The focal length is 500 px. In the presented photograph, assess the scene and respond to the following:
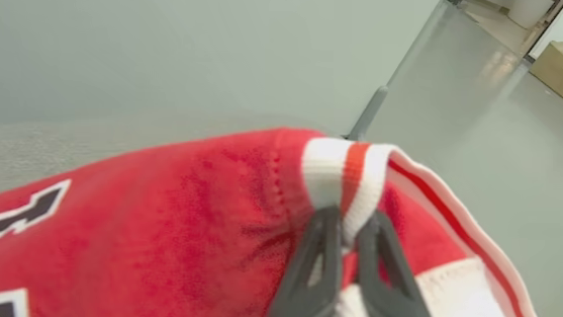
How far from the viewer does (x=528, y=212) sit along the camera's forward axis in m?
1.899

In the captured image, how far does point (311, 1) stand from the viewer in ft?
3.010

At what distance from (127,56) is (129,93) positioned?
0.072 m

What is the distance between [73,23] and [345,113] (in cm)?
70.1

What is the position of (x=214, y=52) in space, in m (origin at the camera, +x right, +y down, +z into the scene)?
(-0.111, -0.179, 0.871)

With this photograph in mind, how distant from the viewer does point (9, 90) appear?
2.326 ft

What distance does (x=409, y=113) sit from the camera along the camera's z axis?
2138 mm

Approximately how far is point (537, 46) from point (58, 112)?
393.9 cm

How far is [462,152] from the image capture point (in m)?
2.061

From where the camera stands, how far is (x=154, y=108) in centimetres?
88.0

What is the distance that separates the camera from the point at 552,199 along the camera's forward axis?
2099 mm

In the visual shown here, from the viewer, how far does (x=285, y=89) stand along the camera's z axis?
1.052 metres

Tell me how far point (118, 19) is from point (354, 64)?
1.831 ft

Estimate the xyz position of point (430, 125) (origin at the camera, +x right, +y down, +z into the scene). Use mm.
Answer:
(651, -147, 2138)

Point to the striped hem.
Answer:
[350, 183]
